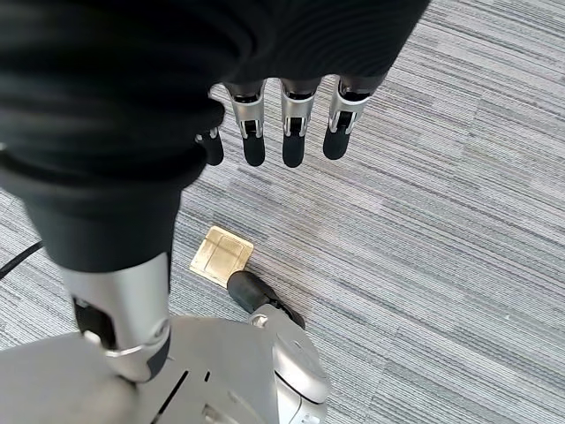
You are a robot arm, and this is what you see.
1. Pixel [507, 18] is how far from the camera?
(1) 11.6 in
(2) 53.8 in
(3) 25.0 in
3
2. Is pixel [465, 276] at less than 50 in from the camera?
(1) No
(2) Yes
2
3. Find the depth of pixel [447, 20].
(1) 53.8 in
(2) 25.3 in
2
